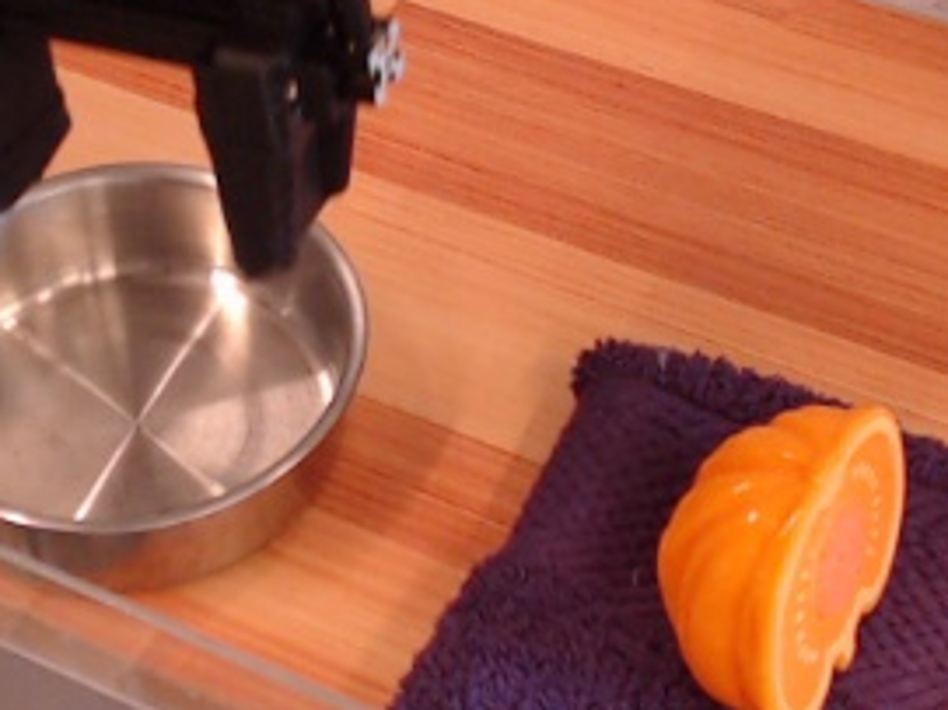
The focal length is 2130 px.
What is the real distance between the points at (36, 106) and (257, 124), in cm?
7.0
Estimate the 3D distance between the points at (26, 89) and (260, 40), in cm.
7.2
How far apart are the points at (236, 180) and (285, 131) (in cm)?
1.6
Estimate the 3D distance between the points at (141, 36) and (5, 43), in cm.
4.0
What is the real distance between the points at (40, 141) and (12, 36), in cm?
2.3
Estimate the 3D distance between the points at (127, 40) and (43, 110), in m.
0.05
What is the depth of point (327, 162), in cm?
35.7
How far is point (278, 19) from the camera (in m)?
0.32
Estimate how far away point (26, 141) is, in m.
0.38
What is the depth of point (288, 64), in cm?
31.7
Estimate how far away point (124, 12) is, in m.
0.33
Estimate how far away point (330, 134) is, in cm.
35.3
